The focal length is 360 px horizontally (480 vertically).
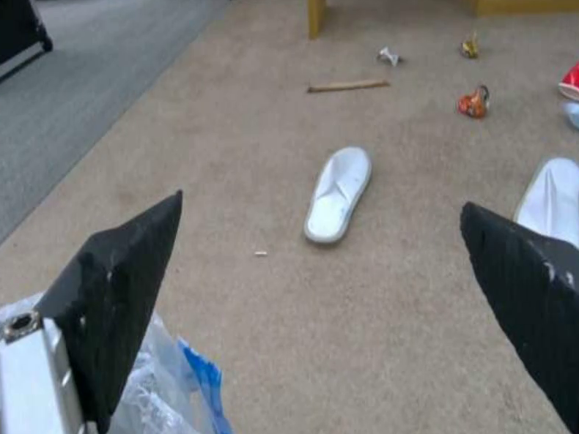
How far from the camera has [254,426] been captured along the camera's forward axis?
18.80 inches

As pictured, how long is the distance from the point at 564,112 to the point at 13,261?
1.307 metres

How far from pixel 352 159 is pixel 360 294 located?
0.924ft

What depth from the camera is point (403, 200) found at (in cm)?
73.6

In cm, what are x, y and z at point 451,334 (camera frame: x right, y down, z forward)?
(24.2, 13.1, 52.8)

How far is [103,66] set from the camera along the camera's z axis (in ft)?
5.020

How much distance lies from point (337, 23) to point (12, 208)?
1256mm

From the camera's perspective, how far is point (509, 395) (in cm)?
46.0

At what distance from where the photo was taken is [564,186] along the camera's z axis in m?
0.660

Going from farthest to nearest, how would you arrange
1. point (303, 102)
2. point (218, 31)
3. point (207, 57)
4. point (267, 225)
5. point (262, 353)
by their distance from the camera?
point (218, 31) > point (207, 57) > point (303, 102) > point (267, 225) > point (262, 353)

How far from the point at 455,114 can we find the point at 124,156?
89.9 cm

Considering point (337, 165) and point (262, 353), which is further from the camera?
point (337, 165)

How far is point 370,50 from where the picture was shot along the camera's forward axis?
4.212 ft

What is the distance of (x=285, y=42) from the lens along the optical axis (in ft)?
4.739

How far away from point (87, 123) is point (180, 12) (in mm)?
1039

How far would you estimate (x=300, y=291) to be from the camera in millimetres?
614

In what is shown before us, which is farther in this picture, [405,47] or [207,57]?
[207,57]

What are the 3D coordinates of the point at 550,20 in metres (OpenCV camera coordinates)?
(0.961, -0.546, 1.288)

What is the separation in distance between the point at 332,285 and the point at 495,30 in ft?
3.700

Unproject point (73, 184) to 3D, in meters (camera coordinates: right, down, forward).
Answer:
(-0.557, -0.064, 0.927)

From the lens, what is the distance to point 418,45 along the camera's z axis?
127.4 centimetres

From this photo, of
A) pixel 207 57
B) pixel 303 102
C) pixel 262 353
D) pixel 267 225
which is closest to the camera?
pixel 262 353

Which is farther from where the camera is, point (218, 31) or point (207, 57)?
point (218, 31)
